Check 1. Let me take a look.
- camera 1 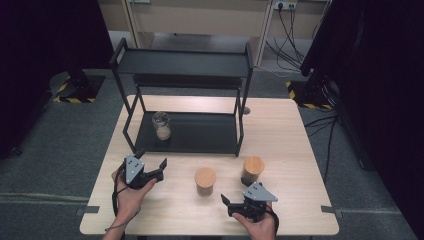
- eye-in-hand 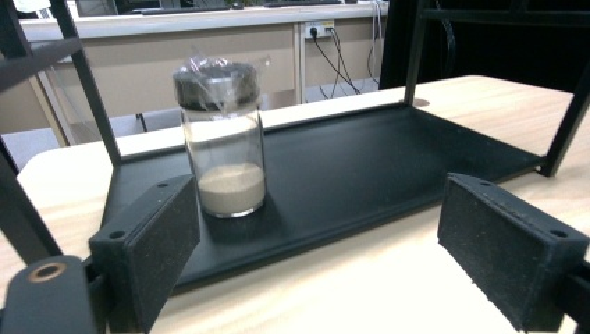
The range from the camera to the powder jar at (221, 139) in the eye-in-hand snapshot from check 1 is 8.0 inches.
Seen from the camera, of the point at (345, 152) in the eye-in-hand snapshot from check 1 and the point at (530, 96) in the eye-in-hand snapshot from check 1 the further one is the point at (530, 96) in the eye-in-hand snapshot from check 1.
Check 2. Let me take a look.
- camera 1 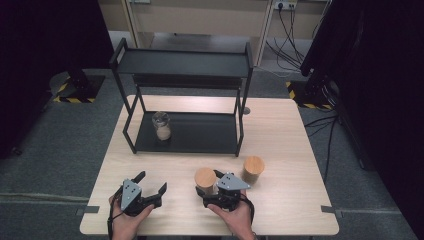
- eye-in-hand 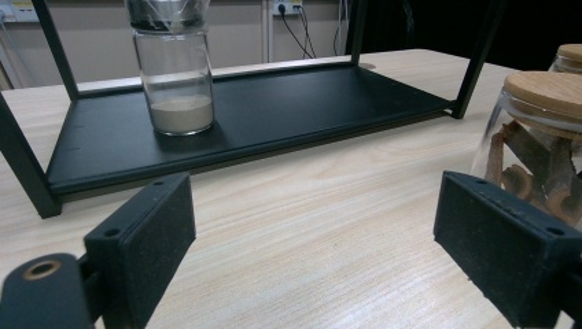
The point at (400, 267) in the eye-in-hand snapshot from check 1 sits 7.9 inches from the camera.
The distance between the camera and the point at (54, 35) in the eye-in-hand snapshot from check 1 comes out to 47.4 inches.
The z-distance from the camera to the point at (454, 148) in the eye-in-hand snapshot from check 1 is 12.8 inches.
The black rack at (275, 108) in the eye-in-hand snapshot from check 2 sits 12.7 inches from the camera.
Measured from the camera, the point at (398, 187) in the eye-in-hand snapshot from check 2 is 8.8 inches away.
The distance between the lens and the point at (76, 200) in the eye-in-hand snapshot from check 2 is 7.9 inches.
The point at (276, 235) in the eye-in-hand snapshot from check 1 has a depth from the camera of 8.5 inches.
